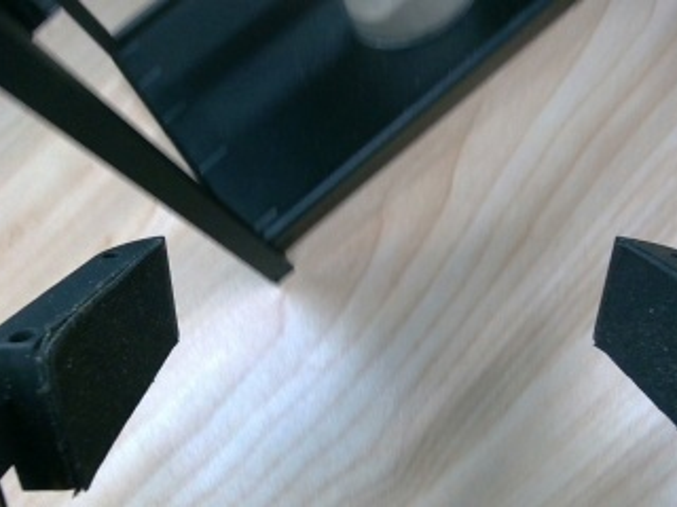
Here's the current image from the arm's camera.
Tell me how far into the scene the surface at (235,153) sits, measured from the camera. ~20.5 cm
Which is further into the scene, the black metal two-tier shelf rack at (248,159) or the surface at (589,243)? The black metal two-tier shelf rack at (248,159)
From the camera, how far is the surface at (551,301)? ~14.3 cm
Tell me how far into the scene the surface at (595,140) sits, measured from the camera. ~16.0 cm
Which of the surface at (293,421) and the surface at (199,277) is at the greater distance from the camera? The surface at (199,277)
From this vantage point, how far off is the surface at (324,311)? ~17.0 cm
